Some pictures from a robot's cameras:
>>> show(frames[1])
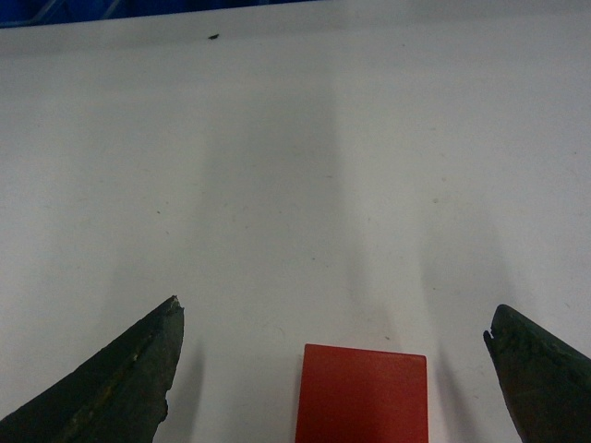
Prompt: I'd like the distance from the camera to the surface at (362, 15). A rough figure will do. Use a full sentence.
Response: The camera sees the surface at (362, 15) at a depth of 9 inches.

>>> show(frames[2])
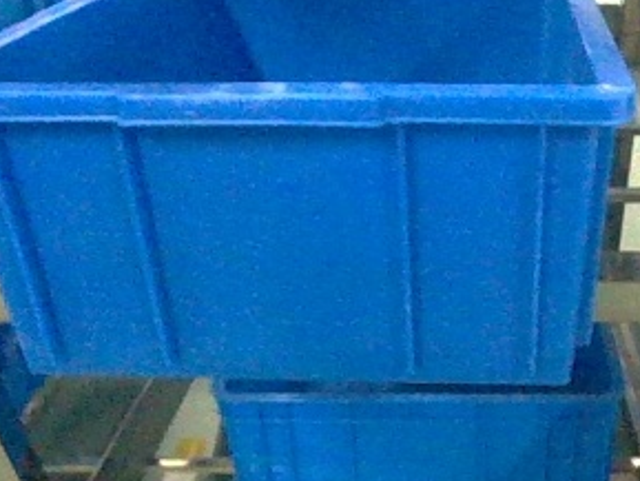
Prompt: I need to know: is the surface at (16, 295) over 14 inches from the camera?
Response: yes

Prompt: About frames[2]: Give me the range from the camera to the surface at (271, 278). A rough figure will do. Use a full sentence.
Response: The range from the camera to the surface at (271, 278) is 19 inches.

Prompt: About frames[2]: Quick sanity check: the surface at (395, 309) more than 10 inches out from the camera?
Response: yes

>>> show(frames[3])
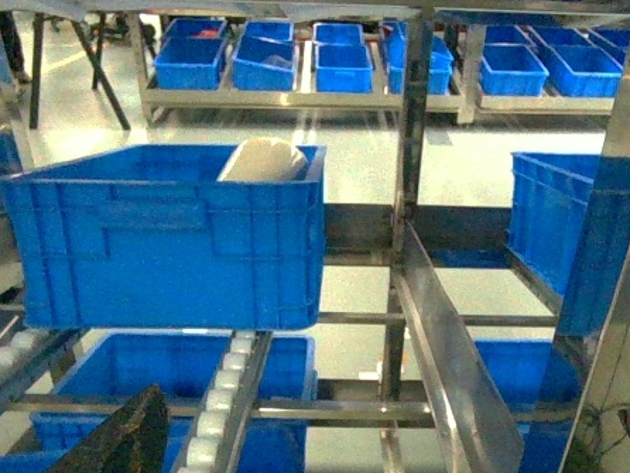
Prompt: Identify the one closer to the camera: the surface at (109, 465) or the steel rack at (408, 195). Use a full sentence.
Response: Between the surface at (109, 465) and the steel rack at (408, 195), the one that comes first in depth is the surface at (109, 465).

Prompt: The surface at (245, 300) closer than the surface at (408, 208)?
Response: yes

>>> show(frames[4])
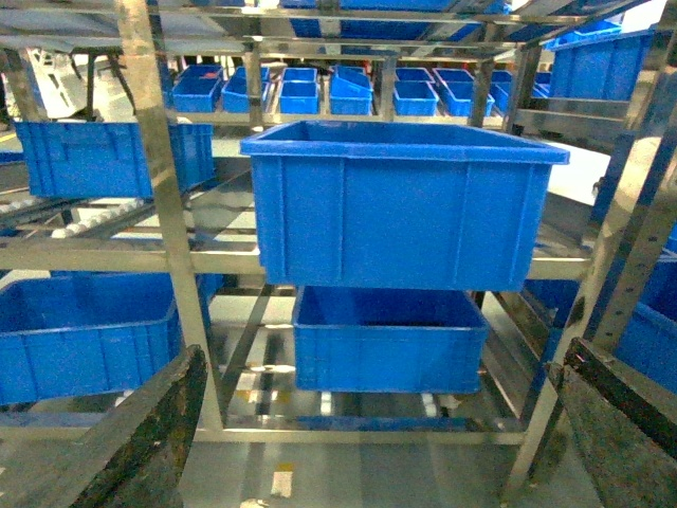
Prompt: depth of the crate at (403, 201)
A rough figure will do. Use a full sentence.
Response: The crate at (403, 201) has a depth from the camera of 19 inches.

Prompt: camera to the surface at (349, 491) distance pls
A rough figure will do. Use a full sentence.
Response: In this image, the depth of the surface at (349, 491) is roughly 40 inches.

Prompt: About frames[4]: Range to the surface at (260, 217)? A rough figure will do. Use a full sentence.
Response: The range from the camera to the surface at (260, 217) is 19 inches.

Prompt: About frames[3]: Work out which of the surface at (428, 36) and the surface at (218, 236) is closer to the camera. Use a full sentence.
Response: Of the surface at (428, 36) and the surface at (218, 236), the camera is closer to the surface at (218, 236).

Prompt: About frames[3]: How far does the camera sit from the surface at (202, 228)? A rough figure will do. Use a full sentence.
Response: The camera is separated from the surface at (202, 228) by 23 inches.

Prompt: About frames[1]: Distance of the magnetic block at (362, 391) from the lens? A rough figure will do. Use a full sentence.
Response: In camera coordinates, the magnetic block at (362, 391) has a depth of 4 inches.

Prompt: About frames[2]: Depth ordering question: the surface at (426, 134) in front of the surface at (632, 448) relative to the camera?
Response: yes

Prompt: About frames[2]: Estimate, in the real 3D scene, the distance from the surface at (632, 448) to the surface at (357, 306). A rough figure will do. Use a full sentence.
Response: The surface at (632, 448) and the surface at (357, 306) are 30 inches apart.

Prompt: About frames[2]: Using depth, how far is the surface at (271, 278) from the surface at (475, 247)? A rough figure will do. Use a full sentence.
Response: The vector from the surface at (271, 278) to the surface at (475, 247) has a length of 4 inches.

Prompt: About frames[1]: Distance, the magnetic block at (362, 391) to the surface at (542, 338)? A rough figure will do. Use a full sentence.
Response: The magnetic block at (362, 391) and the surface at (542, 338) are 2 inches apart.

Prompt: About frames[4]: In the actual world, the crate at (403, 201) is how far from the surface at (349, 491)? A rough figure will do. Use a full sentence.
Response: From the crate at (403, 201) to the surface at (349, 491) it is 33 inches.

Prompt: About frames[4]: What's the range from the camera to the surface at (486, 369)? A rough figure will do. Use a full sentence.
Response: The estimated depth of the surface at (486, 369) from the camera is 43 inches.

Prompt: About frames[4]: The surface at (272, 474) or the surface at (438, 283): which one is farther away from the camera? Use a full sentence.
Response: Of the surface at (272, 474) and the surface at (438, 283), the more distant from the viewpoint is the surface at (272, 474).

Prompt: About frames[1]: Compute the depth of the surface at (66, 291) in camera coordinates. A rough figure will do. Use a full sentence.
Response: The image puts the surface at (66, 291) at a depth of 6 inches.

